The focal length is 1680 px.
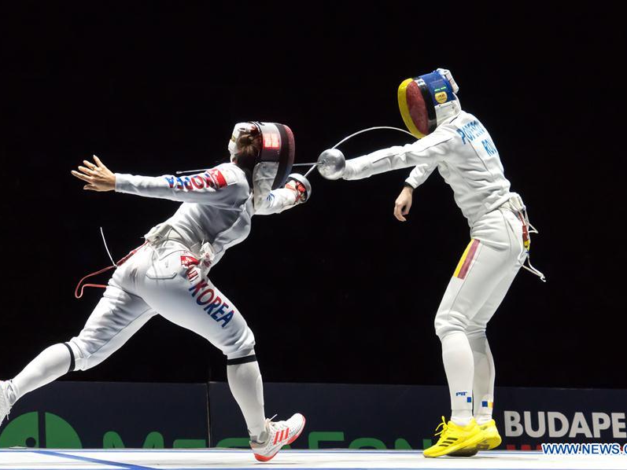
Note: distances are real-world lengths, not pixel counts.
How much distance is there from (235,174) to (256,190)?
0.97 ft

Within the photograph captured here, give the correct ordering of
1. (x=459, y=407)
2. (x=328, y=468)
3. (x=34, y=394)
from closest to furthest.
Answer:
(x=328, y=468)
(x=459, y=407)
(x=34, y=394)

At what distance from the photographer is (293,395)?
836 cm

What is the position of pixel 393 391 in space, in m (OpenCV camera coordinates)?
(0.41, 0.80, 8.52)

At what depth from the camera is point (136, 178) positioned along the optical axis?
4652mm

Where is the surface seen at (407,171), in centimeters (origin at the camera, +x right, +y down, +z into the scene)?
(64, -43, 1145)

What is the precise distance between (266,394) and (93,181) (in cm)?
388

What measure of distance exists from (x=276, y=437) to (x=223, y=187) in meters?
0.78

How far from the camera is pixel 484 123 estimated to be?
11.0 m

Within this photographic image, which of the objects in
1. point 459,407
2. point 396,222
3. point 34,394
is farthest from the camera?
point 396,222

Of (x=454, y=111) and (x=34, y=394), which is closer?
(x=454, y=111)

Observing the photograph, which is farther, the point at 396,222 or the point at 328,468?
the point at 396,222

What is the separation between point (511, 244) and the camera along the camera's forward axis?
5.69 metres

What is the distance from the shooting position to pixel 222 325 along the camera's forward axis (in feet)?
16.1

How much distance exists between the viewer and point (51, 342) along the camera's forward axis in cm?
953

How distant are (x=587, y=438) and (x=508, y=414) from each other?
0.41 metres

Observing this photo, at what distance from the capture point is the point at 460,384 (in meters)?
5.43

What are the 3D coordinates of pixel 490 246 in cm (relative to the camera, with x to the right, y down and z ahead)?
(60, 4, 567)

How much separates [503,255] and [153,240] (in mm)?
1273

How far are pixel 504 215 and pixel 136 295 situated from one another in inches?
54.1

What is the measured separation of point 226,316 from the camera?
4.90m

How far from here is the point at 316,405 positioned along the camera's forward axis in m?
8.35

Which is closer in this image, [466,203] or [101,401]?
[466,203]
